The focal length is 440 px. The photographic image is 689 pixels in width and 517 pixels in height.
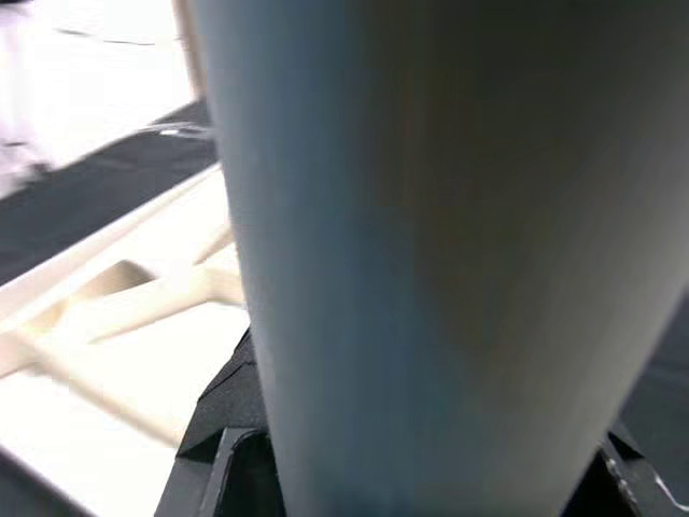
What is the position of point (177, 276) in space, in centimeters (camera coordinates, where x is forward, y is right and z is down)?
(29.3, -11.4, 1.5)

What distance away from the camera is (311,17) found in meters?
0.04

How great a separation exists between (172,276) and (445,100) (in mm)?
283

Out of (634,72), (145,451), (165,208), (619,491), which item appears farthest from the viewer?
(165,208)

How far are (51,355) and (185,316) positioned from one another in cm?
7.7

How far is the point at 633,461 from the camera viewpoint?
2.48 inches

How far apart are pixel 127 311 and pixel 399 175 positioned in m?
0.28

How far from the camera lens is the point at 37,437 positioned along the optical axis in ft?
0.73

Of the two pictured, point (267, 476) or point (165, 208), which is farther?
point (165, 208)

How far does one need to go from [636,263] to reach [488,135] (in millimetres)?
22

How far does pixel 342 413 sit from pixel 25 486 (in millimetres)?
225

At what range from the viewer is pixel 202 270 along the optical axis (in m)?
0.30

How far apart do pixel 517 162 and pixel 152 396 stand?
0.25 meters

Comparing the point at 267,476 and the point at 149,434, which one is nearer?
the point at 267,476

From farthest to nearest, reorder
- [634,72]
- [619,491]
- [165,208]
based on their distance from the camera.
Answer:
1. [165,208]
2. [619,491]
3. [634,72]

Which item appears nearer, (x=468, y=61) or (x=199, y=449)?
(x=468, y=61)

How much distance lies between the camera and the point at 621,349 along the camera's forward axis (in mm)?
54

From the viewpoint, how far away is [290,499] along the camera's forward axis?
7.1cm

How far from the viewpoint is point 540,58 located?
1.53 inches

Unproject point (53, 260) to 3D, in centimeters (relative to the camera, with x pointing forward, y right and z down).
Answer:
(31.6, -21.4, 0.5)

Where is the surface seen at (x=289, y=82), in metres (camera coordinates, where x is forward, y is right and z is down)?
(0.044, -0.006, -0.017)

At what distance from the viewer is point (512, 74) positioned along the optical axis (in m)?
0.04

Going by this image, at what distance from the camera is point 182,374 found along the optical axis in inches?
9.86
